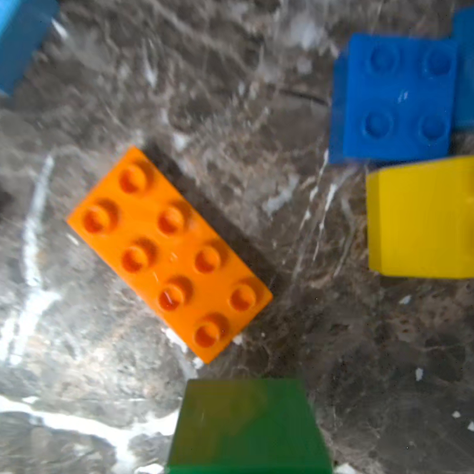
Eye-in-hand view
breadth of the orange oblong studded brick @ (137, 222):
3.1 centimetres
the orange oblong studded brick @ (137, 222) longest visible dimension:
6.4 centimetres
